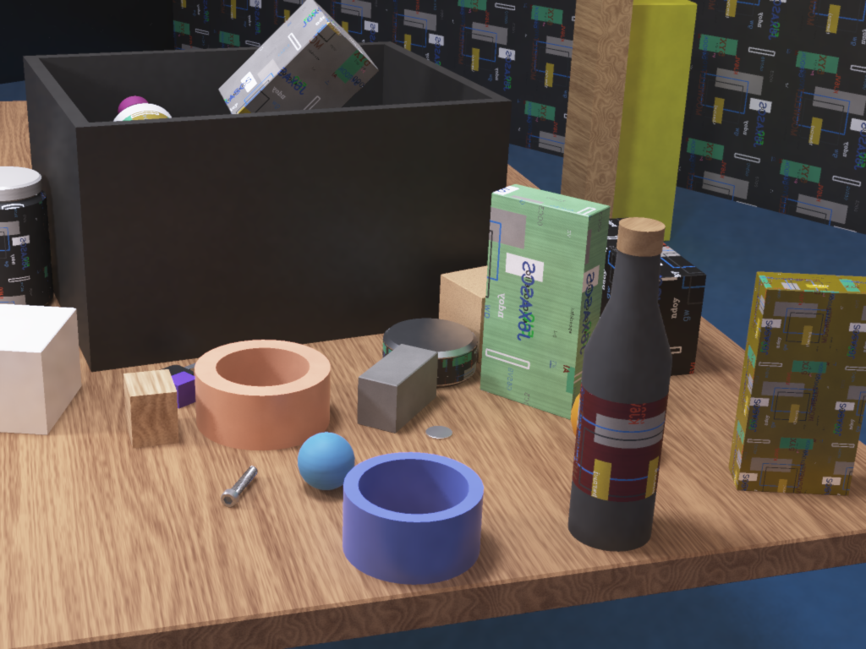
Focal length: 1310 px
**Question:** Tell me the distance between the camera and the box near (801,385).
**Answer:** It's 97 centimeters away.

**Question:** Tell me the distance between the camera and the can near (439,340).
**Answer:** It's 117 centimeters away.

**Question:** Tell me the distance between the camera and the point at (51,171).
**Answer:** It's 124 centimeters away.

**Question:** Tell me the distance between the camera and the block near (397,388).
**Answer:** It's 105 centimeters away.

**Question:** Tell me the distance between the camera and the point at (839,397).
**Answer:** It's 97 centimeters away.

**Question:** Tell me the distance between the camera and the point at (603,506).
**Answer:** It's 91 centimeters away.

**Question:** Does the point at (640,519) appear deeper in the image than the point at (268,32)?
**Answer:** No

**Question:** How much distance separates the camera from the point at (260,301)?
**Answer:** It's about 120 centimeters away.

